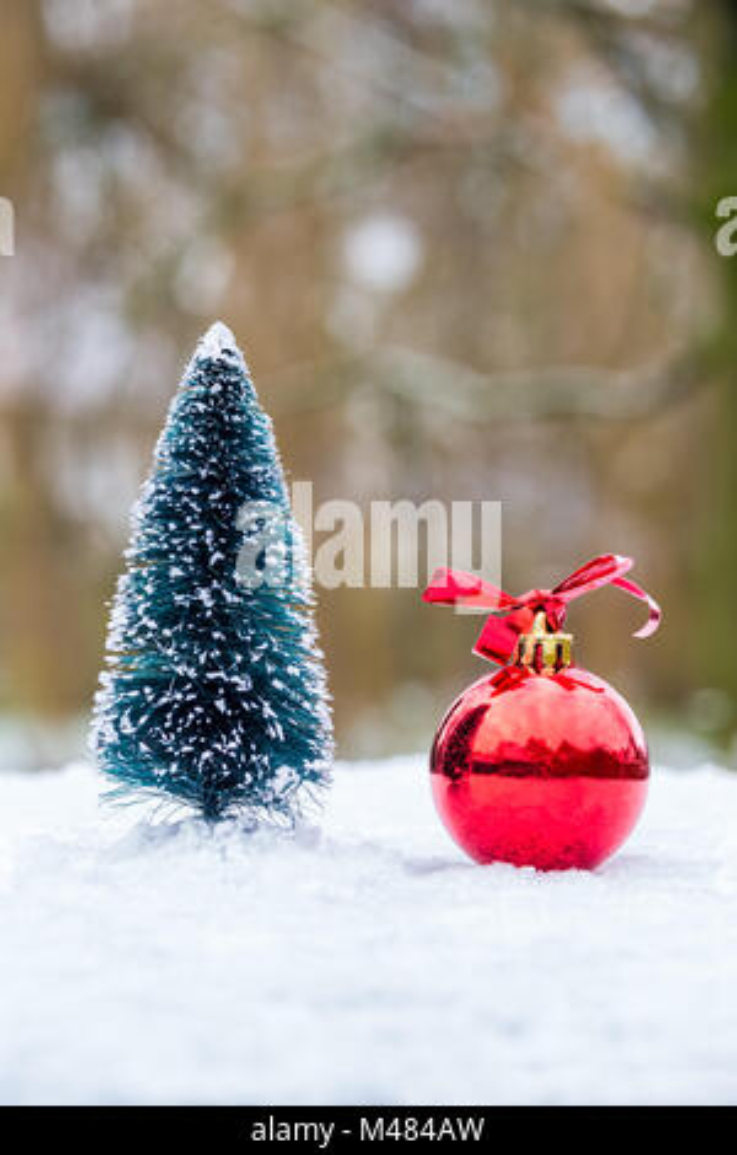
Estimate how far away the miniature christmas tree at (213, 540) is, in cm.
68.7
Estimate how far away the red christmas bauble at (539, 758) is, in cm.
67.0
